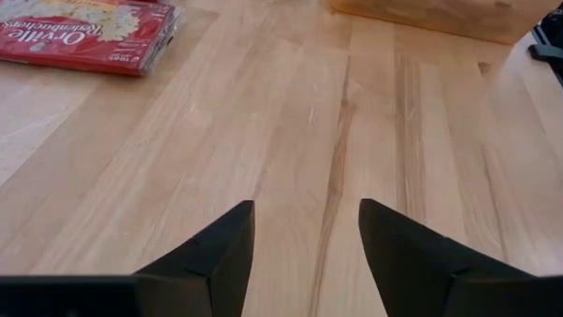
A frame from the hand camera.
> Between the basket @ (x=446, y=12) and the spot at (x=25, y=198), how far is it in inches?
16.6 inches
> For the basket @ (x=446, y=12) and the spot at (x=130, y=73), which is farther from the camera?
The basket @ (x=446, y=12)
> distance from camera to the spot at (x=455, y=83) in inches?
12.0 inches
